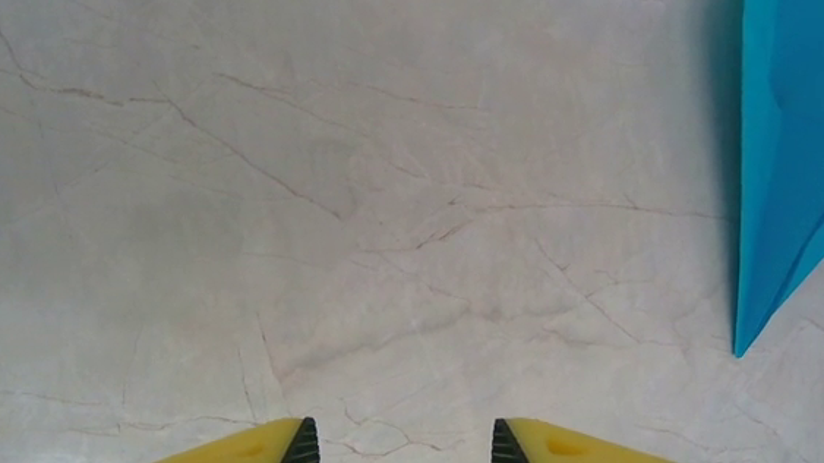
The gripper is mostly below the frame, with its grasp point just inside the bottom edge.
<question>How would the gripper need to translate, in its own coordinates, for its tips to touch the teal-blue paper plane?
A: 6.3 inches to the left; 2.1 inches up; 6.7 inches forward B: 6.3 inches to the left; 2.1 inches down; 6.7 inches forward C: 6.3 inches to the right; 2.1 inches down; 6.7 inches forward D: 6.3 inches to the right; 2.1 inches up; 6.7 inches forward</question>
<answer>D: 6.3 inches to the right; 2.1 inches up; 6.7 inches forward</answer>
